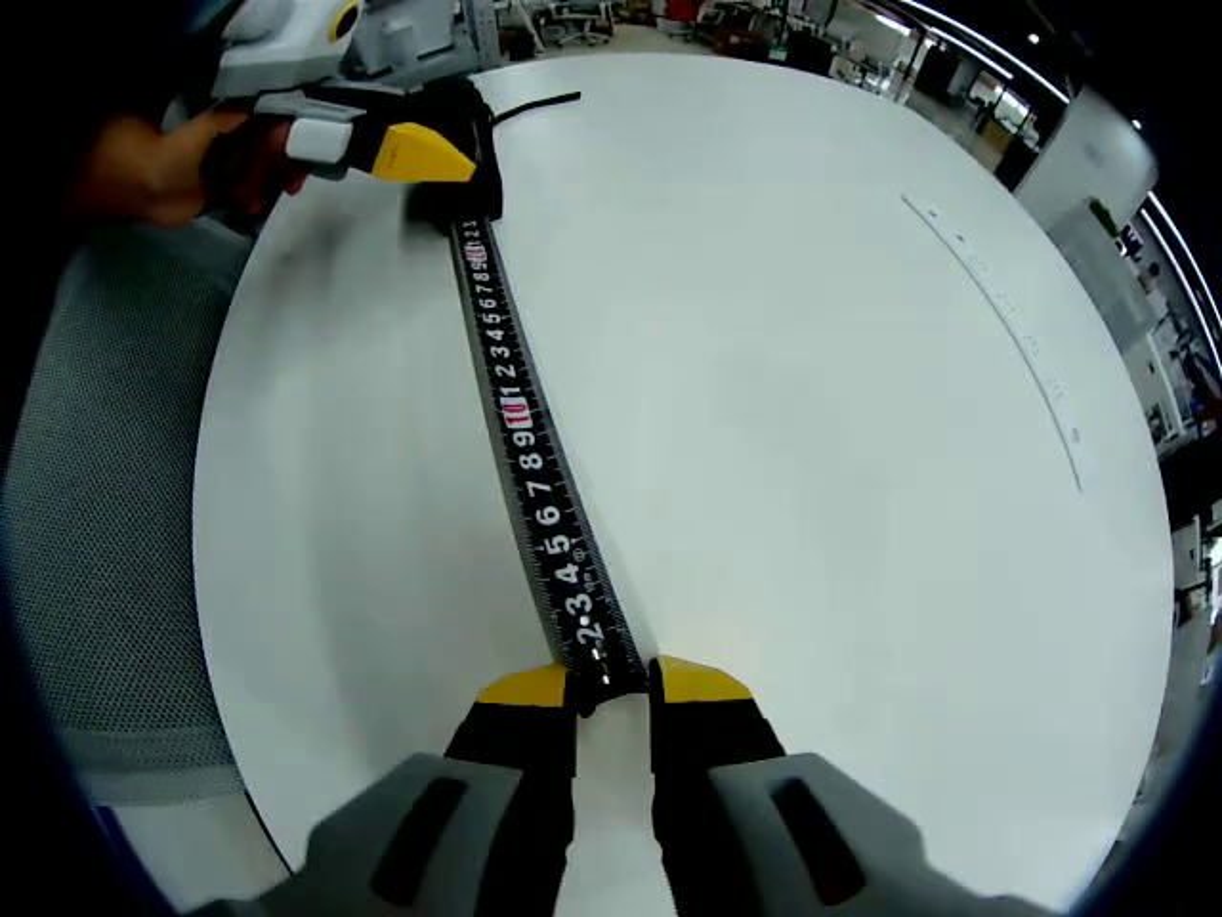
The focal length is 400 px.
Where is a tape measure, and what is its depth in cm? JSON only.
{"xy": [569, 583], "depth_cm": 11.7}
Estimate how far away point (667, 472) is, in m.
0.146
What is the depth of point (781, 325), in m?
0.170
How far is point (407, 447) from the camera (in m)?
0.147
